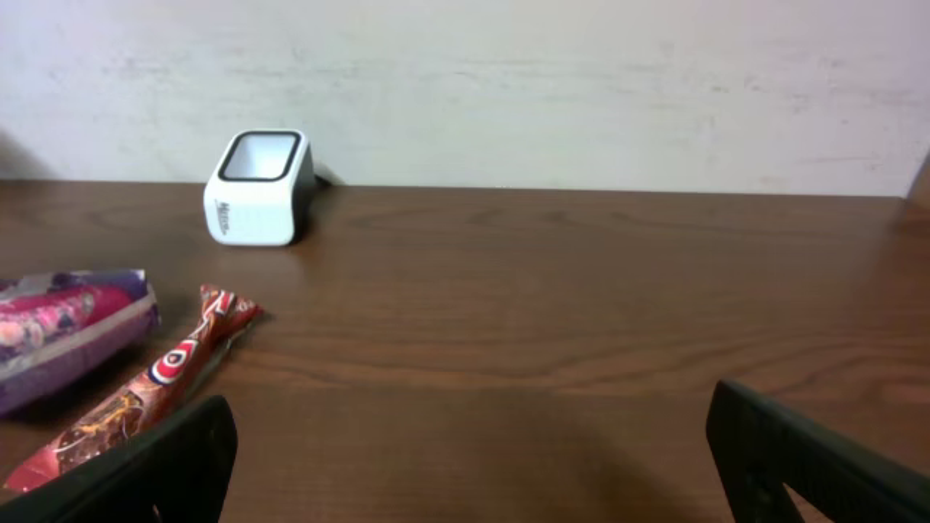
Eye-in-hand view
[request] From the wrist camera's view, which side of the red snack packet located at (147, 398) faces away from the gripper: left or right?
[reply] left
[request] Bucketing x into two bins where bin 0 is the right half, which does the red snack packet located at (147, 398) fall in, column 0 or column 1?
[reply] column 1
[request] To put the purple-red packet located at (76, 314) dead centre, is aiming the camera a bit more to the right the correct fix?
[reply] no
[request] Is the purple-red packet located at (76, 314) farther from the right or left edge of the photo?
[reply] right
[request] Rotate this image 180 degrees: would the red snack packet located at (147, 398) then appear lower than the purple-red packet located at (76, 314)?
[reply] no
